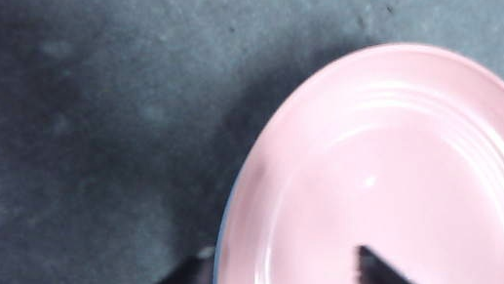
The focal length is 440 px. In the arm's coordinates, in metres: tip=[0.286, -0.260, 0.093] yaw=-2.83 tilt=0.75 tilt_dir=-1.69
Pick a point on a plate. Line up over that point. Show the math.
Plate: pixel (284, 253)
Going straight down, the gripper lands at: (241, 271)
Error right in the picture ≈ 0.022 m
Error up in the picture ≈ 0.008 m
Picture right, in the arm's axes = (cos(yaw), sin(yaw)) = (cos(-2.83), sin(-2.83)) = (-0.952, -0.307)
Picture up, in the arm's axes = (-sin(yaw), cos(yaw)) = (0.307, -0.952)
Move = error right × picture right + error up × picture up = 0.022 × (-0.952, -0.307) + 0.008 × (0.307, -0.952) = (-0.018, -0.014) m
Goal = tip + move = (0.286, -0.260) + (-0.018, -0.014) = (0.268, -0.274) m
Length of the move = √((-0.018)² + (-0.014)²) = 0.023 m
Lined up already (within 0.02 m)? 0.023 ≥ 0.02, so no
